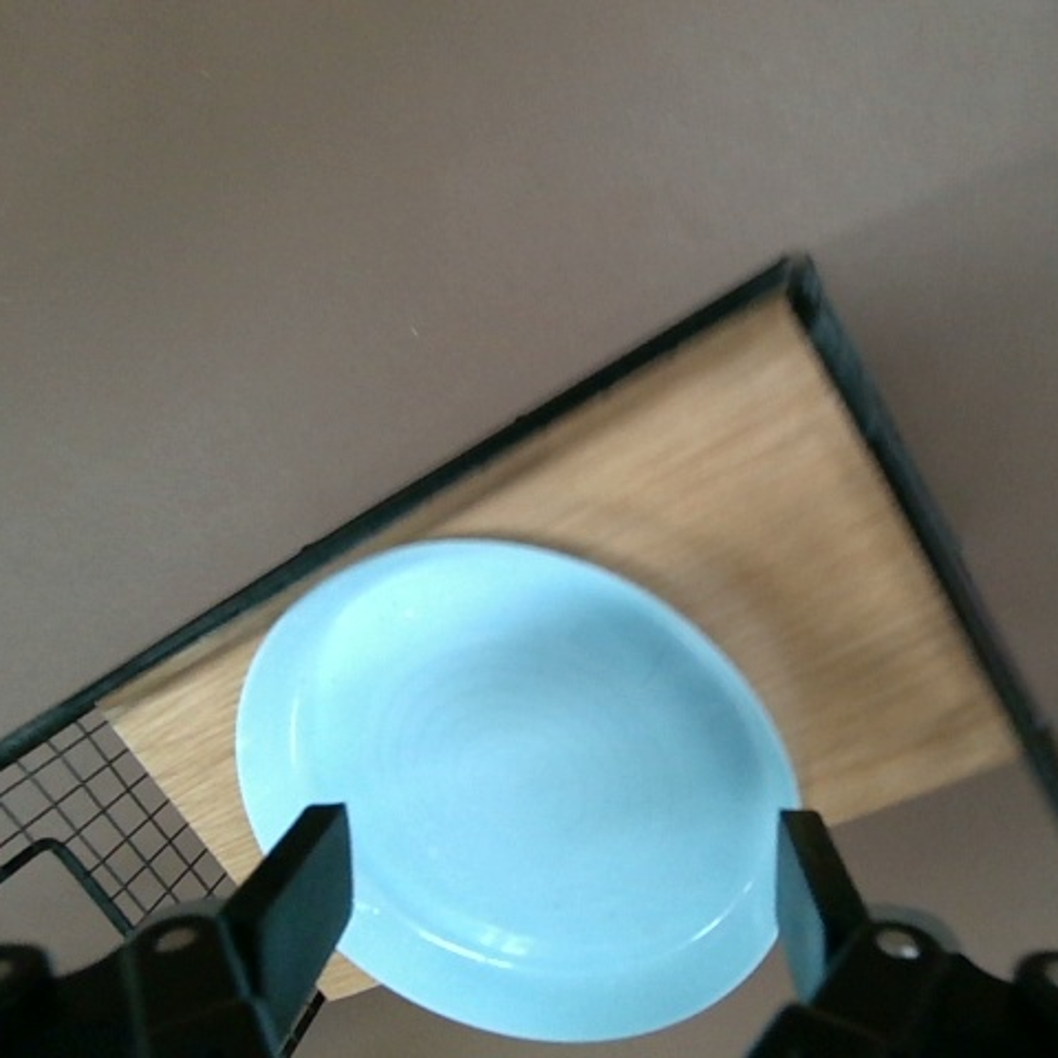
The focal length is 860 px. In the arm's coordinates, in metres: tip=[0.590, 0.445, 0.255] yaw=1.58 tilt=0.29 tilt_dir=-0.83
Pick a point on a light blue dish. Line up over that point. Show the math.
Light blue dish: at (556, 765)
Going straight down, the gripper lands at: (657, 634)
Error right in the picture ≈ -0.033 m
Error up in the picture ≈ -0.050 m
Picture right, in the arm's axes = (cos(yaw), sin(yaw)) = (cos(1.58), sin(1.58)) = (-0.009, 1.000)
Picture up, in the arm's axes = (-sin(yaw), cos(yaw)) = (-1.000, -0.009)
Move = error right × picture right + error up × picture up = -0.033 × (-0.009, 1.000) + (-0.050) × (-1.000, -0.009) = (0.050, -0.033) m
Target = tip + move = (0.590, 0.445) + (0.050, -0.033) = (0.640, 0.412) m
Length of the move = √(0.050² + (-0.033)²) = 0.060 m
Lined up before moving (within 0.02 m)? 0.060 ≥ 0.02, so no
